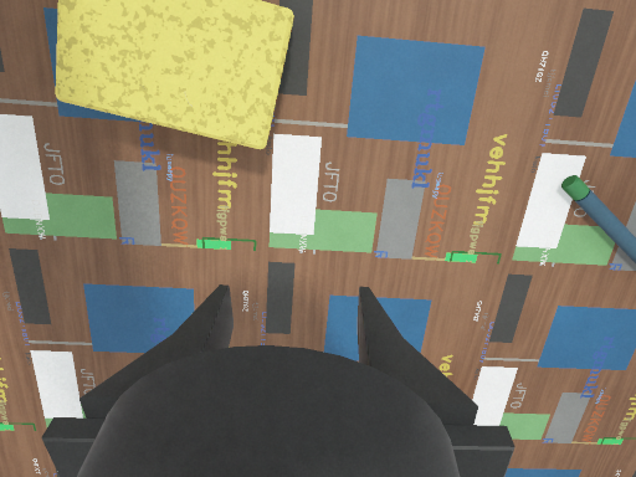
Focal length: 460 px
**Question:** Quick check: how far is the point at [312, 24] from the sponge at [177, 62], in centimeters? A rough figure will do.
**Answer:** Just about 7 centimeters.

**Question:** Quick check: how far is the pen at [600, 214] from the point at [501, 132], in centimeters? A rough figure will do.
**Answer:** Just about 8 centimeters.

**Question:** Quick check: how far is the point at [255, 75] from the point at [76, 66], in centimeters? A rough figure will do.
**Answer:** Just about 7 centimeters.

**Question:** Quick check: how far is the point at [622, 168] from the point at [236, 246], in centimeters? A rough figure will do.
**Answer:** Just about 23 centimeters.

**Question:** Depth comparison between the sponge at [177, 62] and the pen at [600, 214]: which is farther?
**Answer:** The pen is further.

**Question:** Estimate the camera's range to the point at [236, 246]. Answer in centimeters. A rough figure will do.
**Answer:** Somewhere near 27 centimeters.

